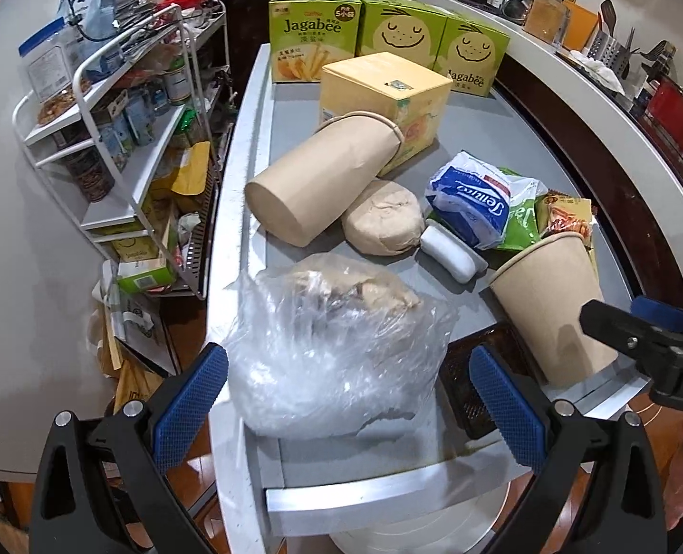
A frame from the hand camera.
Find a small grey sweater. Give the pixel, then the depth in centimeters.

small grey sweater not visible

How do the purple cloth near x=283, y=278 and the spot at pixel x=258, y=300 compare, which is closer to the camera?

not in the image

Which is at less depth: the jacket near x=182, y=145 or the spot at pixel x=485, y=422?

no jacket visible

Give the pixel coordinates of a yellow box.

x=389, y=96

